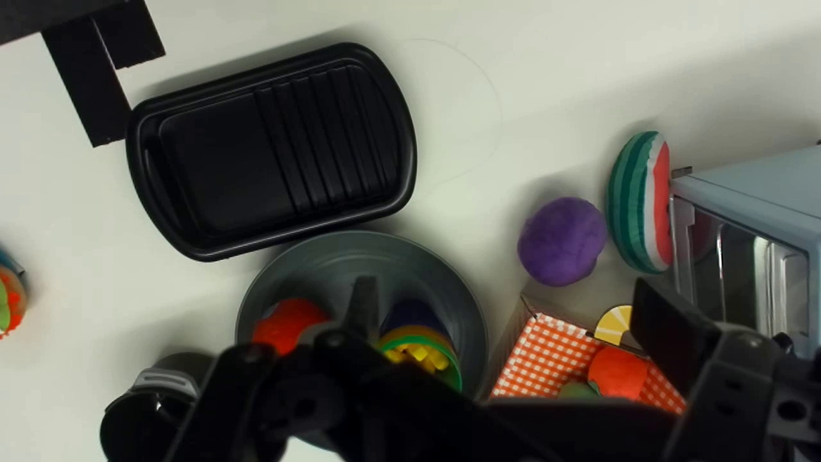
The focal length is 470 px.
**Any idea how wide the purple ball at (x=562, y=241) is in inches? Tell me briefly.**
2.7 inches

**How far away does the purple ball at (x=562, y=241) sit from the point where this was shot in inches? Answer in a sentence.**
The depth is 16.0 inches.

**How far back from the lens is the watermelon slice at (x=639, y=203) in inches? Answer in a sentence.**
Its depth is about 16.0 inches.

